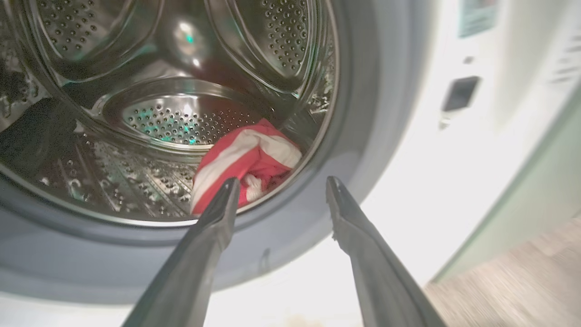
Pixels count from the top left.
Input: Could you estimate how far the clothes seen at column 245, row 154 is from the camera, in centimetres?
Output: 33.5cm
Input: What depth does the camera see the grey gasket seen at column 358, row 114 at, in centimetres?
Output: 14.3cm
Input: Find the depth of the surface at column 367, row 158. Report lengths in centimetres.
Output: 15.0cm
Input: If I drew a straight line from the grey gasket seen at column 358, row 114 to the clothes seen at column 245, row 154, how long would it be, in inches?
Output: 8.8in
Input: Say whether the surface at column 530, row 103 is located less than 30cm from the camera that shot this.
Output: yes
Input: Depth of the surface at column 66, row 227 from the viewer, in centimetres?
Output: 19.5cm
